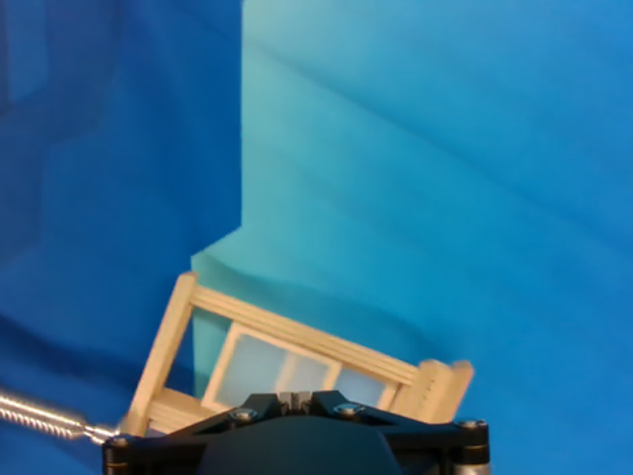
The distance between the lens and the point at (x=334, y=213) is 29.0 centimeters.
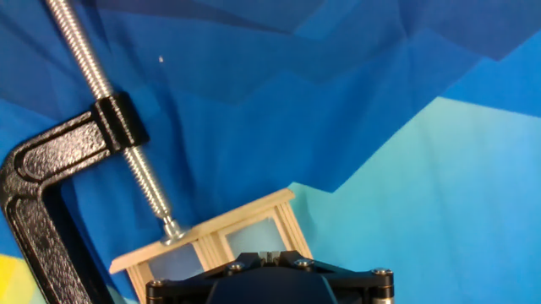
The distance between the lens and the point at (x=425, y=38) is 27.2 centimeters.
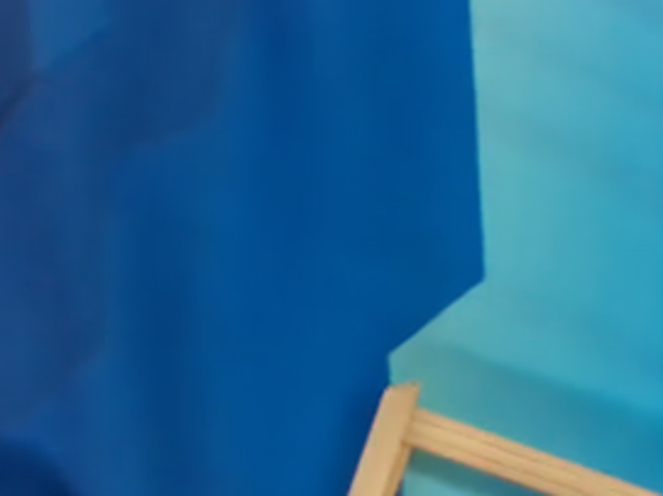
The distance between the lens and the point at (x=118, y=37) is 28.8 centimeters.
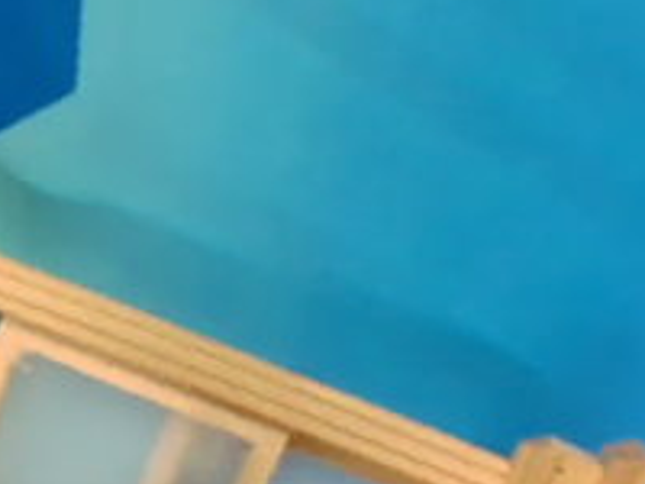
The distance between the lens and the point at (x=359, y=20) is 26.9 centimeters.
